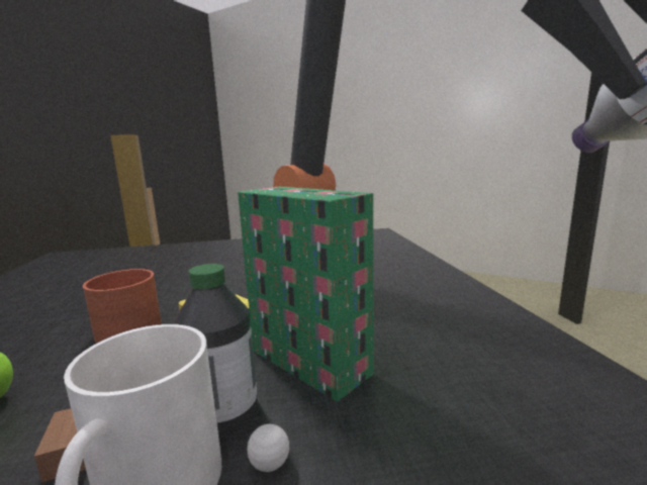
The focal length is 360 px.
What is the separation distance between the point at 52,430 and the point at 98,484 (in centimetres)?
10.7

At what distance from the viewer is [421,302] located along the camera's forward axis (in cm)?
59.0

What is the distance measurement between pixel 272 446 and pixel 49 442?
0.18 meters

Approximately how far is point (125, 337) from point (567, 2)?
0.44 m

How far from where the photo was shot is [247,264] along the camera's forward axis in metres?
0.43

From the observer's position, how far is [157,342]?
30.1 cm

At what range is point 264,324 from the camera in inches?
17.00

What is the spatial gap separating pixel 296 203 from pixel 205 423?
198mm

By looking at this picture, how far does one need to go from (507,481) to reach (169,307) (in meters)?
0.52

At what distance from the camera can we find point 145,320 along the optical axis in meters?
0.50

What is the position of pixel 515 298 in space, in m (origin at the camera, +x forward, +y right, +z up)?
(2.532, 1.343, -0.393)

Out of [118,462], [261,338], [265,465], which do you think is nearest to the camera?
[118,462]

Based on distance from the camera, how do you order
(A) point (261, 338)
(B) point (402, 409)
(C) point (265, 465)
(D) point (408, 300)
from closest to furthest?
(C) point (265, 465)
(B) point (402, 409)
(A) point (261, 338)
(D) point (408, 300)

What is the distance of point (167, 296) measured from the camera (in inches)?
25.75

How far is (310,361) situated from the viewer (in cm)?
38.2

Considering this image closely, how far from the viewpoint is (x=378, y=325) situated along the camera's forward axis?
1.700 feet

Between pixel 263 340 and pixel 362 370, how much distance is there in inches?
5.02

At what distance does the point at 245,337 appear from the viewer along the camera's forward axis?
325mm

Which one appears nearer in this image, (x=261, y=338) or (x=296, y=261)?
(x=296, y=261)

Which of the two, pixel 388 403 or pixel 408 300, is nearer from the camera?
pixel 388 403

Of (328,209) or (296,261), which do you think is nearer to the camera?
(328,209)

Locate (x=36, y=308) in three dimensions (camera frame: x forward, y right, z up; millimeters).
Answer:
(622, -493, -114)

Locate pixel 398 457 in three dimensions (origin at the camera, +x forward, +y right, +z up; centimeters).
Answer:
(29.8, 6.2, -17.7)
